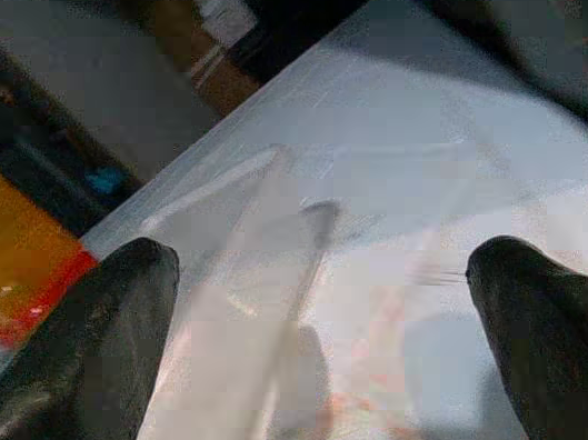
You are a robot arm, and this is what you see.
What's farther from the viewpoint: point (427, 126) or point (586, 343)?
Point (427, 126) is further away.
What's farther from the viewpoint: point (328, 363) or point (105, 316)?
Point (328, 363) is further away.
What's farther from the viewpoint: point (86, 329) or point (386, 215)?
Point (386, 215) is further away.
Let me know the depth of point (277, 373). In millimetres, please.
160mm.
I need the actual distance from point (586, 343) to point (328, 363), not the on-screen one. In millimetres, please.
Around 95mm.
